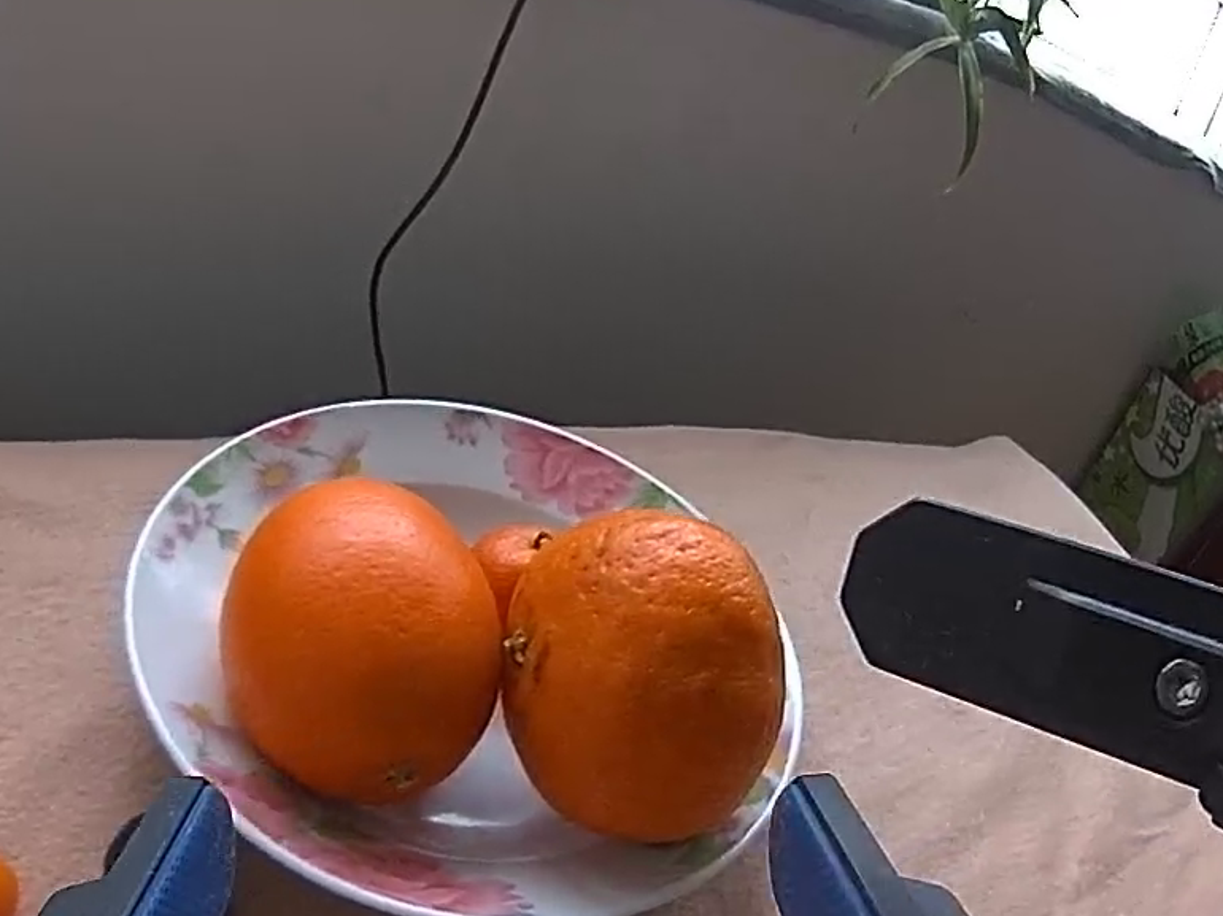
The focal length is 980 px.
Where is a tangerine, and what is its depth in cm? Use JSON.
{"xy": [358, 608], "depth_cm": 19.5}
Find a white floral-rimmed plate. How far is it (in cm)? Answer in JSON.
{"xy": [472, 853], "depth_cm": 21.4}
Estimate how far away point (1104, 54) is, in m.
1.397
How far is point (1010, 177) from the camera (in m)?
0.539
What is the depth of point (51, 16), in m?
0.325
